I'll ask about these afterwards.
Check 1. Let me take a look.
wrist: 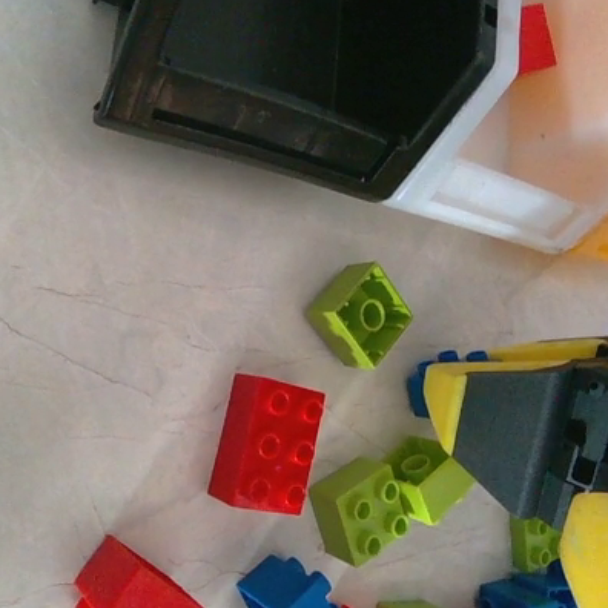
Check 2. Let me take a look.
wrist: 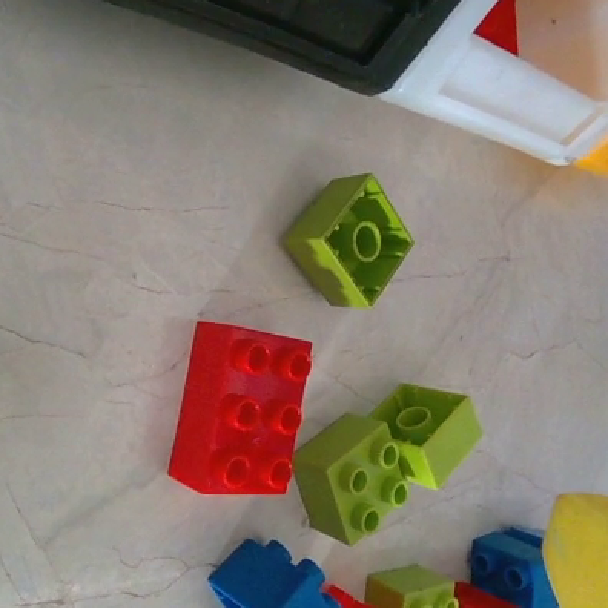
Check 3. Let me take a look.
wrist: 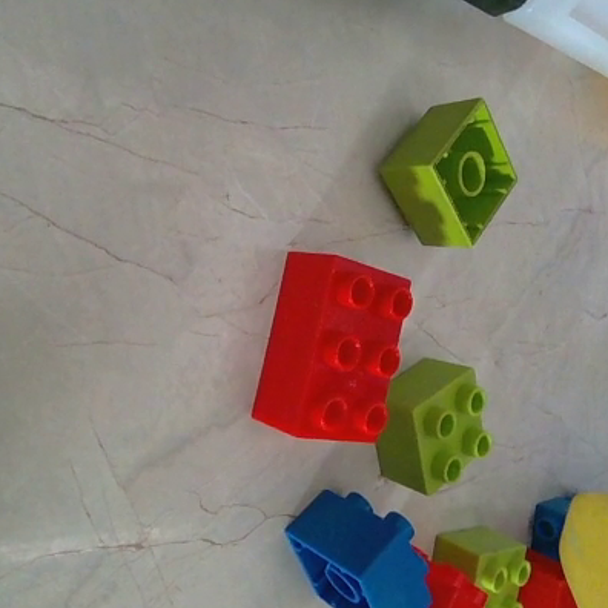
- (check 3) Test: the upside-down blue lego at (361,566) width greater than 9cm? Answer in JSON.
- {"estimate": false}
